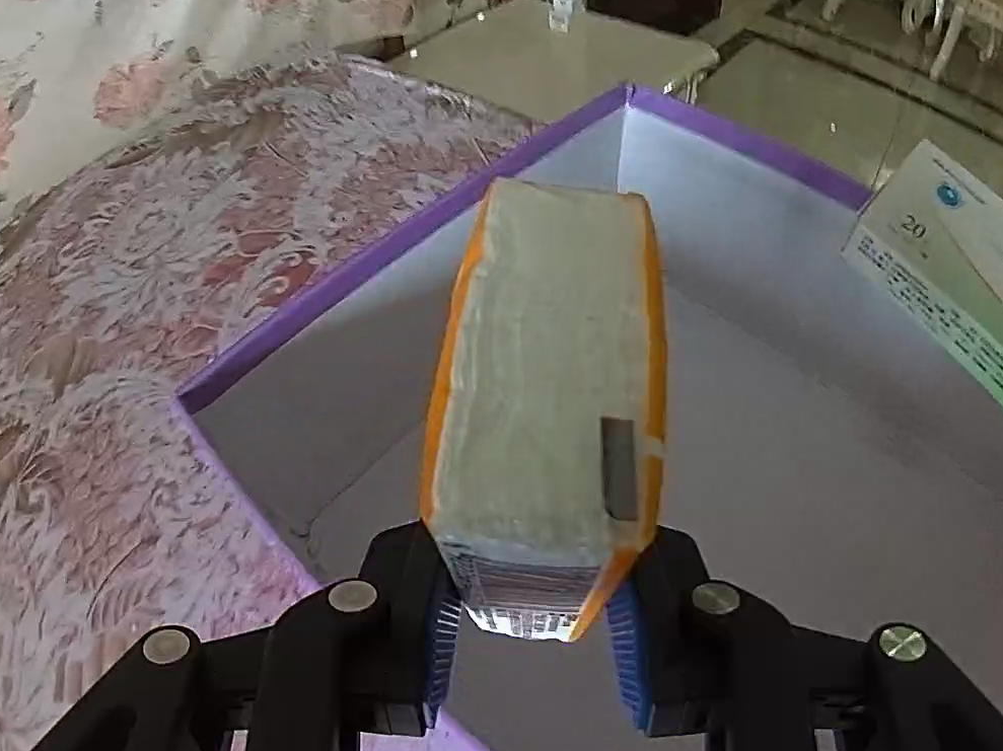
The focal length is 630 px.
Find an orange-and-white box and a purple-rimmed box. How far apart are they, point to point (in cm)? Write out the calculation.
Orange-and-white box: at (551, 366), depth ≈ 6.8 cm
Purple-rimmed box: at (376, 251), depth ≈ 20.8 cm
Difference in the image plane ≈ 6.1 cm
Depth difference = 20.8 - 6.8 = 14.0 cm
Total distance = √(difference in the image plane² + depth difference²) = √(6.1² + 14.0²) = 15.3 cm
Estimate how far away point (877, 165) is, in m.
1.62
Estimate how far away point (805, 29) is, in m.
2.24
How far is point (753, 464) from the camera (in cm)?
27.1
